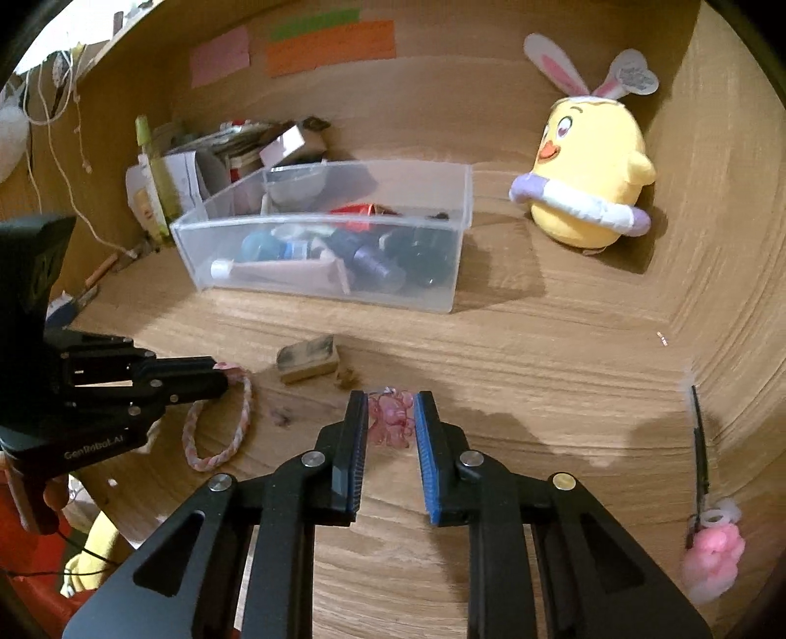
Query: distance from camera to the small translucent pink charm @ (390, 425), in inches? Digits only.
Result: 4.9
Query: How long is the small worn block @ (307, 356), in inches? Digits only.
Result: 1.6
